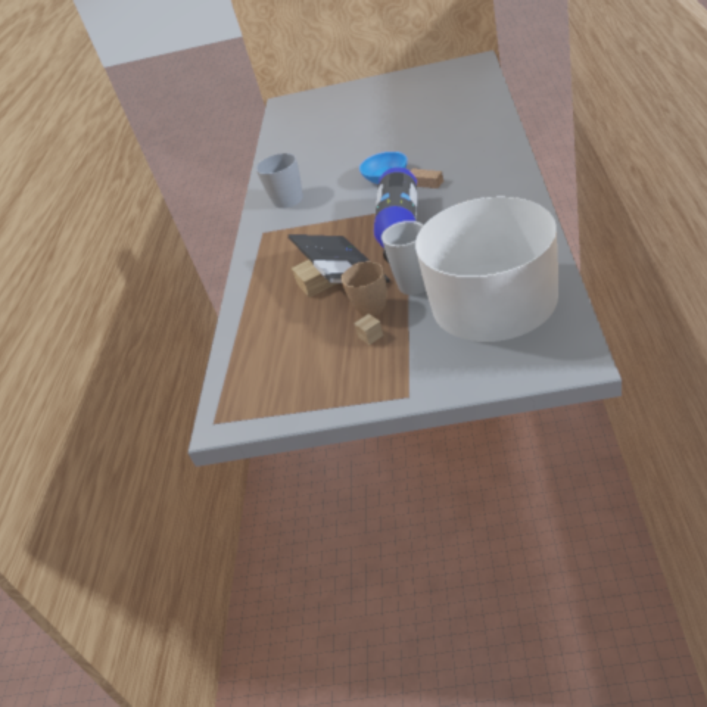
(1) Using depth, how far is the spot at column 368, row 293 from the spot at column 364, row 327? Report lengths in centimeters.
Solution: 4.9 cm
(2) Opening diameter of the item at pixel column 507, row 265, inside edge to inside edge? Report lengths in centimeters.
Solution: 17.2 cm
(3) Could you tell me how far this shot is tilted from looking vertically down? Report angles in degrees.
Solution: 50 deg
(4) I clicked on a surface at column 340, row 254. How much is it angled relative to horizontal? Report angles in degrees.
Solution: 28 deg
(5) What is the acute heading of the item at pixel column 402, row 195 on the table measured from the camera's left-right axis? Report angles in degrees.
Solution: 86 deg
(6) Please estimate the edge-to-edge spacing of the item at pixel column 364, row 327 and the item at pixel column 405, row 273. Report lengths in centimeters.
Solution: 7.5 cm
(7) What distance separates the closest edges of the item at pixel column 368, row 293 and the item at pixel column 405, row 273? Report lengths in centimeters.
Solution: 1.6 cm
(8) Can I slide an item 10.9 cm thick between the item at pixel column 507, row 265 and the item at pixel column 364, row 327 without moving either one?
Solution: no
